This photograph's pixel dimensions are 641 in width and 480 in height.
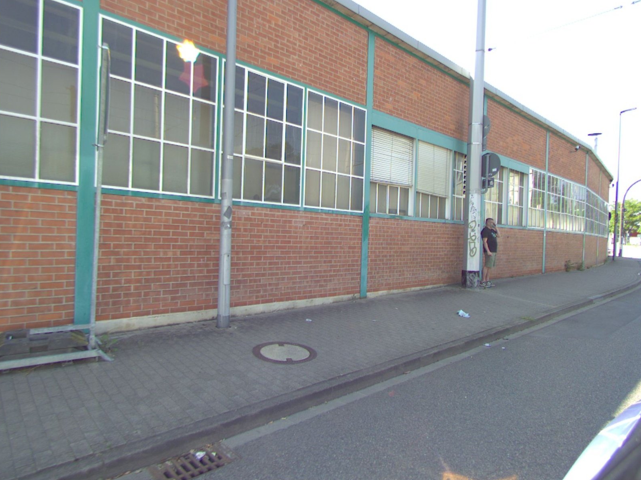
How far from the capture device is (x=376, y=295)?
8184 millimetres

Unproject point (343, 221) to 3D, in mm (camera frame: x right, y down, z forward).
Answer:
(420, -325, 7474)

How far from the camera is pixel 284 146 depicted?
641cm

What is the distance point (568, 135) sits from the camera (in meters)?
16.0

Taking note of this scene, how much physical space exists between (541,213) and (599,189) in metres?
9.23

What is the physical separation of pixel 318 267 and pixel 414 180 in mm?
3478

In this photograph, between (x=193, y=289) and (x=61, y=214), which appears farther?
(x=193, y=289)

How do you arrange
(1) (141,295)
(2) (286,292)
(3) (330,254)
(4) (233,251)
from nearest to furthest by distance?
(1) (141,295) < (4) (233,251) < (2) (286,292) < (3) (330,254)

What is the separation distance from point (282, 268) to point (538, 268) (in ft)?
37.0

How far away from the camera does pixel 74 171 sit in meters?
4.35

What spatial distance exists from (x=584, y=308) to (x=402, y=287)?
3981 millimetres

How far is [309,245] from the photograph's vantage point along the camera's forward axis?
6901 millimetres

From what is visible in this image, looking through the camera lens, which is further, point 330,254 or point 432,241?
point 432,241

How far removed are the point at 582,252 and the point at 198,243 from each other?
58.8 ft

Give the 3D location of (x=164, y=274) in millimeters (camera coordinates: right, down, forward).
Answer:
(-2047, 434, 5108)

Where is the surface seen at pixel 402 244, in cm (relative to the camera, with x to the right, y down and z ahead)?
(177, 9, 877)

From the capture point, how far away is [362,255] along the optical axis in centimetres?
784

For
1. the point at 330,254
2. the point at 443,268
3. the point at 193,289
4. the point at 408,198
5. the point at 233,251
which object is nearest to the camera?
the point at 193,289

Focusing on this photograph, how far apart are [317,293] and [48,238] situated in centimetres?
421

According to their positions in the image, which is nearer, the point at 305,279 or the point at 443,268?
the point at 305,279

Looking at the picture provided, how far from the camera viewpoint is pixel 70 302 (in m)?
4.35

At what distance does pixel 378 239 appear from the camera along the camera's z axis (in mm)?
8223

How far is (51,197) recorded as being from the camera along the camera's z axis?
4.19 metres
